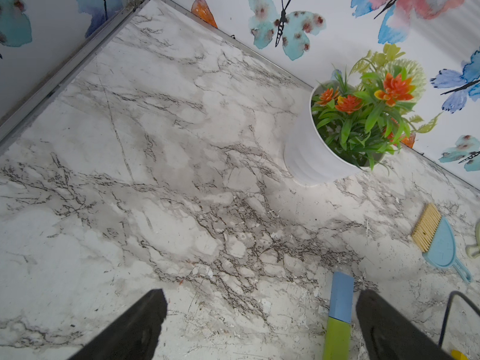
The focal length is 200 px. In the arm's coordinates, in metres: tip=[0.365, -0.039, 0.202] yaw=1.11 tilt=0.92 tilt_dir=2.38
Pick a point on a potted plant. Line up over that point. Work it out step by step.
Potted plant: pixel (354, 124)
Going straight down, the gripper lands at: (206, 281)
Error right in the picture ≈ 0.129 m
Error up in the picture ≈ 0.156 m
Picture right, in the arm's axes = (cos(yaw), sin(yaw)) = (cos(1.11), sin(1.11)) = (0.445, 0.896)
Picture up, in the arm's axes = (-sin(yaw), cos(yaw)) = (-0.896, 0.445)
Move = error right × picture right + error up × picture up = 0.129 × (0.445, 0.896) + 0.156 × (-0.896, 0.445) = (-0.082, 0.185) m
Target = tip + move = (0.365, -0.039) + (-0.082, 0.185) = (0.283, 0.146) m
Length of the move = √((-0.082)² + 0.185²) = 0.202 m
Lined up before moving (within 0.02 m)? 0.202 ≥ 0.02, so no
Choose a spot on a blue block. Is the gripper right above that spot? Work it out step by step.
Blue block: pixel (342, 286)
Going straight down, the gripper lands at: (206, 281)
Error right in the picture ≈ 0.199 m
Error up in the picture ≈ -0.010 m
Picture right, in the arm's axes = (cos(yaw), sin(yaw)) = (cos(1.11), sin(1.11)) = (0.445, 0.896)
Picture up, in the arm's axes = (-sin(yaw), cos(yaw)) = (-0.896, 0.445)
Move = error right × picture right + error up × picture up = 0.199 × (0.445, 0.896) + (-0.010) × (-0.896, 0.445) = (0.098, 0.174) m
Target = tip + move = (0.365, -0.039) + (0.098, 0.174) = (0.463, 0.135) m
Length of the move = √(0.098² + 0.174²) = 0.200 m
Lined up (within 0.02 m)? 0.200 ≥ 0.02, so no
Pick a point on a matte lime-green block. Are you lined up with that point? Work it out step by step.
Matte lime-green block: pixel (338, 335)
Going straight down, the gripper lands at: (206, 281)
Error right in the picture ≈ 0.183 m
Error up in the picture ≈ -0.067 m
Picture right, in the arm's axes = (cos(yaw), sin(yaw)) = (cos(1.11), sin(1.11)) = (0.445, 0.896)
Picture up, in the arm's axes = (-sin(yaw), cos(yaw)) = (-0.896, 0.445)
Move = error right × picture right + error up × picture up = 0.183 × (0.445, 0.896) + (-0.067) × (-0.896, 0.445) = (0.141, 0.134) m
Target = tip + move = (0.365, -0.039) + (0.141, 0.134) = (0.506, 0.095) m
Length of the move = √(0.141² + 0.134²) = 0.195 m
Lined up (within 0.02 m)? 0.195 ≥ 0.02, so no
